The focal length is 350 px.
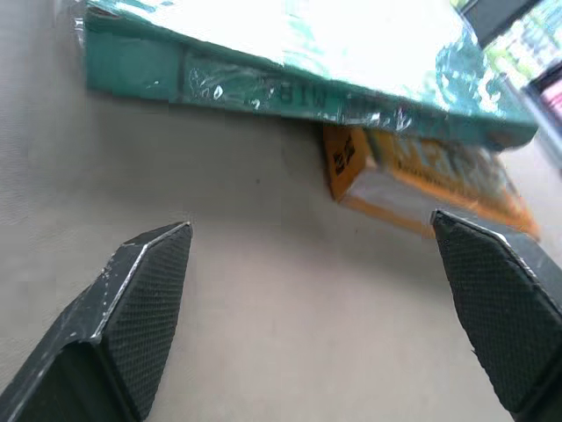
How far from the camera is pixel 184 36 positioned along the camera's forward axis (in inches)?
3.70

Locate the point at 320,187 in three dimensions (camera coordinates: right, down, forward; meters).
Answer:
(0.018, -0.011, 0.161)

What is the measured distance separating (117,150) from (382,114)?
95 mm

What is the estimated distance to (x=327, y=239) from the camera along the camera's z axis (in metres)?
0.145

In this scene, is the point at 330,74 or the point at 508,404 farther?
the point at 330,74

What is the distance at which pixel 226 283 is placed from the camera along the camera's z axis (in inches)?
4.25

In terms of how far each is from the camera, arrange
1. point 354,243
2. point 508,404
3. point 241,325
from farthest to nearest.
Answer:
point 354,243
point 241,325
point 508,404

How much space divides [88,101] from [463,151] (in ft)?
0.647

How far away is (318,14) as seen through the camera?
0.465ft

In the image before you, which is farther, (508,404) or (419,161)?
(419,161)

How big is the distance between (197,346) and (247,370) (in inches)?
0.63

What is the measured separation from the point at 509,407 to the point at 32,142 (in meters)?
0.131

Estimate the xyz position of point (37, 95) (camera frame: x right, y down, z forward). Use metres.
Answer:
(-0.075, -0.036, 0.105)

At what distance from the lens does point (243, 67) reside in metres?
0.107

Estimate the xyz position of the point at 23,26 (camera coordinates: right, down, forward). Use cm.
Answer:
(-8.6, -6.2, 11.4)

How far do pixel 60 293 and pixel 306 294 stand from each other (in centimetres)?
7.5

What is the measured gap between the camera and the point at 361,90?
121 millimetres

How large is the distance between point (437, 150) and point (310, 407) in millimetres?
145

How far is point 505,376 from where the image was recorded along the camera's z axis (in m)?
0.067

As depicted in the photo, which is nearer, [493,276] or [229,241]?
[493,276]

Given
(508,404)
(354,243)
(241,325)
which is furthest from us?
(354,243)

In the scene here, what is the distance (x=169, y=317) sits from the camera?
3.19 inches

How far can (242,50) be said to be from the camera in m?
0.102
